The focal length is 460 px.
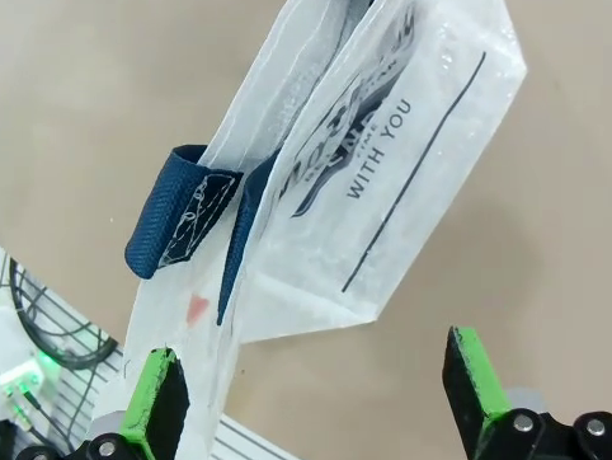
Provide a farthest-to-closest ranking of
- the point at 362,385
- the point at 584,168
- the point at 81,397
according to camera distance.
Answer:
1. the point at 81,397
2. the point at 362,385
3. the point at 584,168

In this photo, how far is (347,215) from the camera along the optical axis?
1.197ft

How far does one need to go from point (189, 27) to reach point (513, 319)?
1.269 feet

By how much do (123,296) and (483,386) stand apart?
397 mm

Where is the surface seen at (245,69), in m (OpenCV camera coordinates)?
(-0.053, -0.142, 0.387)

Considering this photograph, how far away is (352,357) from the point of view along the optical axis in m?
0.37

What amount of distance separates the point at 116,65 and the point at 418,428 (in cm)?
45.0

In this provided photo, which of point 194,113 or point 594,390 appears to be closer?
point 594,390

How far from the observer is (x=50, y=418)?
652mm

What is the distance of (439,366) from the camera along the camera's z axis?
0.35 meters

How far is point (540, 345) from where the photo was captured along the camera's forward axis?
0.33 meters

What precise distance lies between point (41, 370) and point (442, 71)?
0.72m

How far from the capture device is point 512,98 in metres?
0.33

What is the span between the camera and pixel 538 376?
332mm

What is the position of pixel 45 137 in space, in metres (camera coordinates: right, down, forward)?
(-0.291, -0.104, 0.451)

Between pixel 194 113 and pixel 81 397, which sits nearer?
pixel 194 113

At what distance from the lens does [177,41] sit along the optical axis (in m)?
0.40

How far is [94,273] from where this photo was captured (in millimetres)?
439

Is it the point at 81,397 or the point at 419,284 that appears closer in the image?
the point at 419,284

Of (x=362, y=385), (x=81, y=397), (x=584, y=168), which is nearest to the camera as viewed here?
(x=584, y=168)

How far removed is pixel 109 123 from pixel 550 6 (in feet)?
1.39

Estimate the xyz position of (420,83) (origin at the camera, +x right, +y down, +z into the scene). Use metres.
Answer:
(0.091, -0.116, 0.345)

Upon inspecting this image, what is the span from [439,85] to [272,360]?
0.27m
